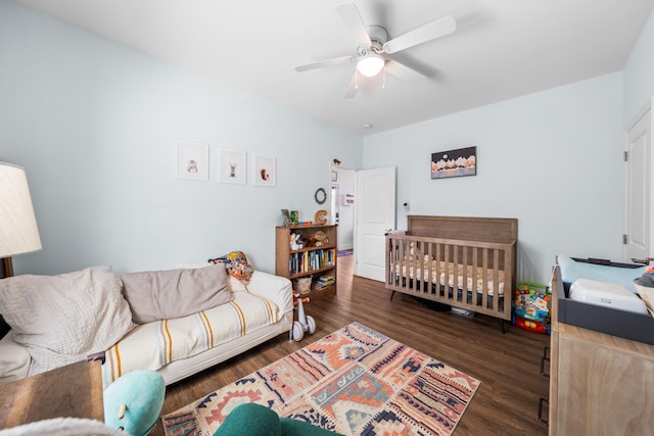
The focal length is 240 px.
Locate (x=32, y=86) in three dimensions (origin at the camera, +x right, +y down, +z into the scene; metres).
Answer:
(-2.05, -0.92, 1.67)

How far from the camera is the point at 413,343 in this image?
2.18 m

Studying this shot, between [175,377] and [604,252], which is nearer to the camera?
[175,377]

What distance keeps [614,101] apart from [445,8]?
6.98ft

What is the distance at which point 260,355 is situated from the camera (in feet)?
6.64

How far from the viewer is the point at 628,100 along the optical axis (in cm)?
207

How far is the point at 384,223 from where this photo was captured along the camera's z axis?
4.02 m

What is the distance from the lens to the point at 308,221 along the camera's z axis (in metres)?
3.44

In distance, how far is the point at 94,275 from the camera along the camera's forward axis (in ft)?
5.45

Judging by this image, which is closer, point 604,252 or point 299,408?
point 299,408

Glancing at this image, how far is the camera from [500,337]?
2.29m

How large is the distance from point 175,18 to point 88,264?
1.95m

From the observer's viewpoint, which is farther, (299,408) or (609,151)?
(609,151)

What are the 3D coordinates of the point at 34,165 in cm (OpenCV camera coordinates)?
(-205, -36, 167)

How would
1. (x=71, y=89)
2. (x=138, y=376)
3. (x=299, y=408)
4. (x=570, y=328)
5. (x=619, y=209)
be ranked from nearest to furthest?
1. (x=570, y=328)
2. (x=138, y=376)
3. (x=299, y=408)
4. (x=71, y=89)
5. (x=619, y=209)

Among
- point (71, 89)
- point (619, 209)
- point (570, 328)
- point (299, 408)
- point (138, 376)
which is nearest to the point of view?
point (570, 328)

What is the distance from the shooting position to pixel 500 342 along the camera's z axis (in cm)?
221

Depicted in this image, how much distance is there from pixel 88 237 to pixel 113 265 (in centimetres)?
29

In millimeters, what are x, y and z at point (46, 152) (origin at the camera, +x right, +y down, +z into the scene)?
(-2006, -468, 1713)

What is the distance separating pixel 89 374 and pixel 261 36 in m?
2.18

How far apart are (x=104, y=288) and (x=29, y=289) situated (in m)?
0.33

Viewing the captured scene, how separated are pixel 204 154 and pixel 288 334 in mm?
1997

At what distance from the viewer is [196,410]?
1.46 metres
